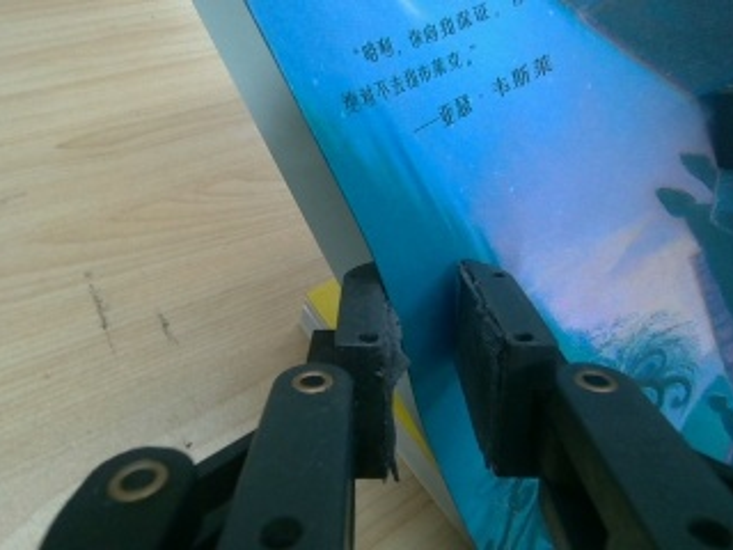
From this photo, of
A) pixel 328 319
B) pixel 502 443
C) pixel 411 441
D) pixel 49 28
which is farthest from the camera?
pixel 49 28

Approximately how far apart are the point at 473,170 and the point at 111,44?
286 millimetres

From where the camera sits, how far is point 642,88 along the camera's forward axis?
13.3cm

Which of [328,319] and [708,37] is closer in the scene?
[708,37]

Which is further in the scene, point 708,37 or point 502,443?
point 708,37

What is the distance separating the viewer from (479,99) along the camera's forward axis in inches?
4.85

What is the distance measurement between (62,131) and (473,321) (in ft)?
0.829

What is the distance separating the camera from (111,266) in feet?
0.709

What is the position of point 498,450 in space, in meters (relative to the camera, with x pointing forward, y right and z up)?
(0.080, 0.021, -0.028)

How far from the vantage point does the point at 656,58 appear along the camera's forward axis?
0.432 ft

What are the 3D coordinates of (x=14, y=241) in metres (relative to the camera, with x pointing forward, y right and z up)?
(0.214, -0.153, 0.014)

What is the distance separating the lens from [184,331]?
207 mm

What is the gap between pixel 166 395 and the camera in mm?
191

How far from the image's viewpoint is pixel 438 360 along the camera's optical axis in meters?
0.107

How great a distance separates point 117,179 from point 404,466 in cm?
18.9

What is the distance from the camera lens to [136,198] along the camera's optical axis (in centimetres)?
23.9

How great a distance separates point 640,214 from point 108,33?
1.035 feet

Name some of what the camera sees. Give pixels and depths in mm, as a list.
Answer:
- paperback (598, 207): 125 mm
